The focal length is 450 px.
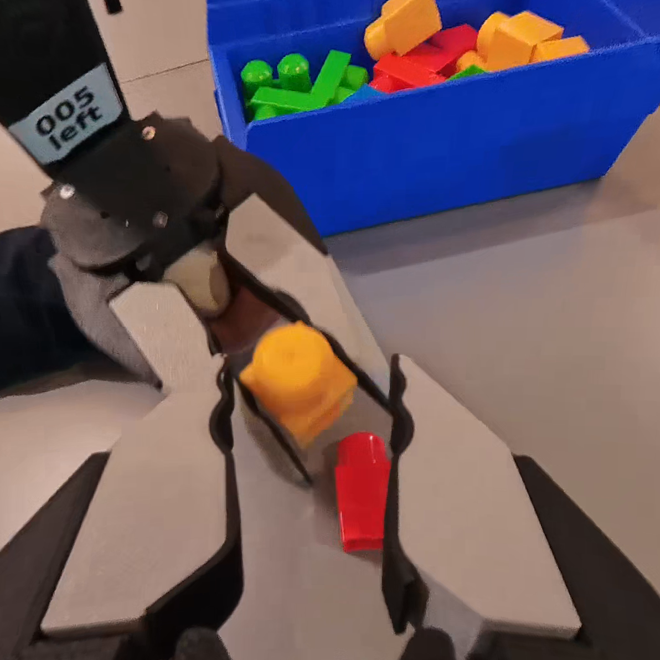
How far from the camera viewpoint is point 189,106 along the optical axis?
472 mm

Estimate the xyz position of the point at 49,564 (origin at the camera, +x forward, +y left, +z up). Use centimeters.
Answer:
(6.2, 4.4, -3.7)

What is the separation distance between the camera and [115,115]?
7.48 inches

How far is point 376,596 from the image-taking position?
8.17 inches

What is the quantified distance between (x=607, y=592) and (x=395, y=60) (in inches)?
17.66

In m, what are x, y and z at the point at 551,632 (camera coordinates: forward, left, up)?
(0.056, -0.031, -0.042)

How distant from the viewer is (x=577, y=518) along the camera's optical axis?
0.248ft

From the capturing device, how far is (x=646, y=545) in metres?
0.219

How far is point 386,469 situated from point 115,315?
14.0 centimetres

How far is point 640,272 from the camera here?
32.6 cm

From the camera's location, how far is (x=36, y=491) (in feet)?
0.805

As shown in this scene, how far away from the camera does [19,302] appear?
26.0 centimetres

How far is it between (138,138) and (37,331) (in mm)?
146

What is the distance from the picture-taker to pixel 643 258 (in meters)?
0.333

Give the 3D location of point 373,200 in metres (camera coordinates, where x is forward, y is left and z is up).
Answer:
(0.339, -0.030, 0.086)
